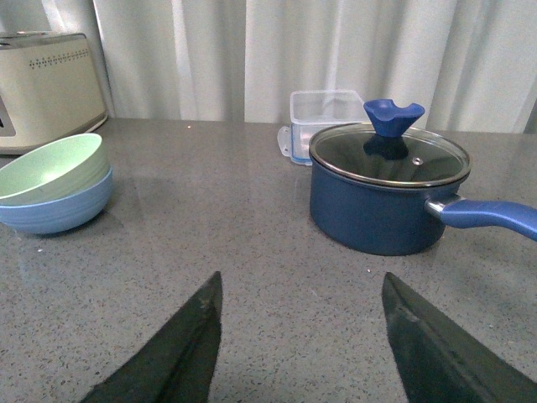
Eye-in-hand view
Work out how far the gripper fingertips are from the green bowl near x=25, y=180. (in cm)
44.3 centimeters.
Is the fingertip distance to the blue bowl near x=65, y=213 shorter than 52 centimeters? (Y/N)
Y.
